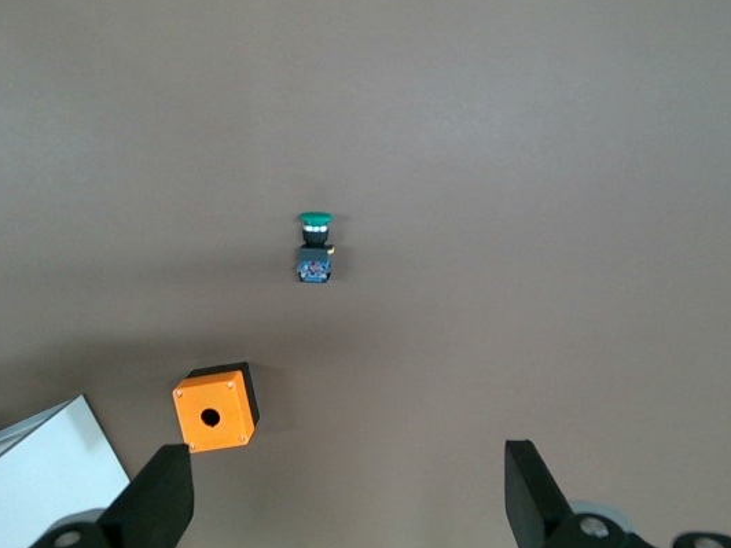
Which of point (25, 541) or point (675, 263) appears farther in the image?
point (675, 263)

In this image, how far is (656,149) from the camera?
597 millimetres

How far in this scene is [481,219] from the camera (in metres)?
0.620

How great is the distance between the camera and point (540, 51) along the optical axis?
0.581 metres

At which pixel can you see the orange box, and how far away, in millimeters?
(216,407), 609 millimeters

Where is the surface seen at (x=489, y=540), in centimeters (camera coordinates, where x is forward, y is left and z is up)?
(70.1, -16.4, -35.1)

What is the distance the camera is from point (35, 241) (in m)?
0.644

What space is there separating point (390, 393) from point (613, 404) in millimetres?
280

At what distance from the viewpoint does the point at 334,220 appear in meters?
0.627

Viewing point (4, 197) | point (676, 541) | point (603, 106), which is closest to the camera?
point (676, 541)

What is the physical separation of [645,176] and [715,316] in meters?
0.197

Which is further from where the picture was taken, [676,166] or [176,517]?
[676,166]

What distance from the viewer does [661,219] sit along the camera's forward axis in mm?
612

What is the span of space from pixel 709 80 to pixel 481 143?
268 millimetres

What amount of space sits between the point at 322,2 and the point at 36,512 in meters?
0.602

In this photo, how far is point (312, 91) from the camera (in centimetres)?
59.9

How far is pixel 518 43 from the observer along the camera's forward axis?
1.903 ft

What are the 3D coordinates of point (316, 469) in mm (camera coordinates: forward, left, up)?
(689, 62, -249)
